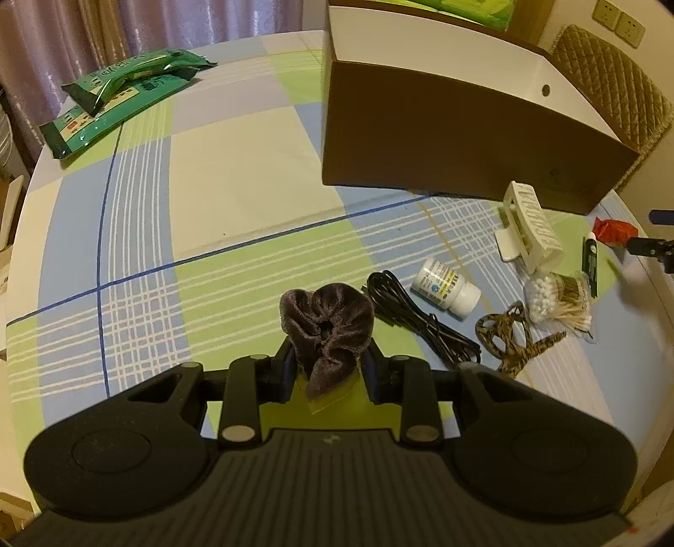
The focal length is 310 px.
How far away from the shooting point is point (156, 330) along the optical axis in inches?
7.49

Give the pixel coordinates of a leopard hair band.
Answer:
[512, 337]

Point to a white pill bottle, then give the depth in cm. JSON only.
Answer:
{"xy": [447, 288], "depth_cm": 20.0}

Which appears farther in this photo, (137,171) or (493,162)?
(137,171)

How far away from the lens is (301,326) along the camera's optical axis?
0.137 m

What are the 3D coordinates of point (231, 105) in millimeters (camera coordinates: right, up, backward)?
(-119, 191, -321)

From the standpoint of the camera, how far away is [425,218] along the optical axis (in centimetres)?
26.1

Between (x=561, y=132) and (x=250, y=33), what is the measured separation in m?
1.339

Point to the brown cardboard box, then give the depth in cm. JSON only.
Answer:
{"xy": [459, 139], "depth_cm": 21.6}

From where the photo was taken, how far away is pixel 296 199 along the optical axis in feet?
0.844

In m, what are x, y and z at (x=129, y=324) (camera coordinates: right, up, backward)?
(-0.145, -0.041, -0.189)

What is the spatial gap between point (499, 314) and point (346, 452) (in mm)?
202

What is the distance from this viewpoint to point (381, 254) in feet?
0.784

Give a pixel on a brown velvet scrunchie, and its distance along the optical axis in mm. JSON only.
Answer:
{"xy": [327, 324], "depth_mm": 137}

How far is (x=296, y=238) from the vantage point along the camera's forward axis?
0.239m

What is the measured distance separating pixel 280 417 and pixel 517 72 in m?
0.533

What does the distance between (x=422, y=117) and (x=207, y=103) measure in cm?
26.5

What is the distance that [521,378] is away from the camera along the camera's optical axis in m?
0.191

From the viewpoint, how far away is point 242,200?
0.251m

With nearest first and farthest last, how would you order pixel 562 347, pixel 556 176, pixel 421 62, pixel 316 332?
1. pixel 316 332
2. pixel 562 347
3. pixel 556 176
4. pixel 421 62

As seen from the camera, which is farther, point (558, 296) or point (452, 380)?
point (558, 296)

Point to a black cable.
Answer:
(417,320)
